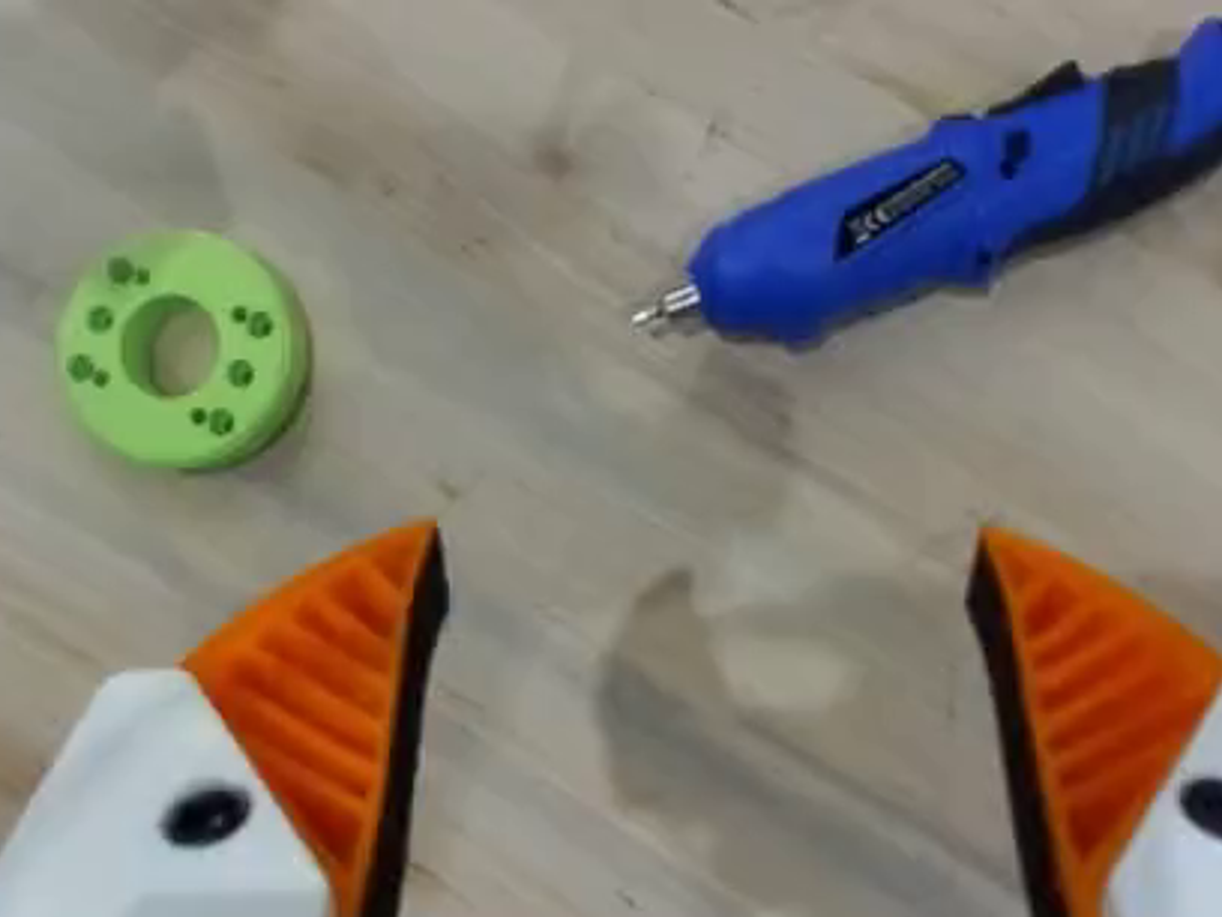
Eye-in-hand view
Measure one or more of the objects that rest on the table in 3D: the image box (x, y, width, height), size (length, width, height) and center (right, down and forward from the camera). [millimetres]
green plastic ring: [57, 231, 251, 239]; [93, 84, 20]; [-158, -40, 430] mm

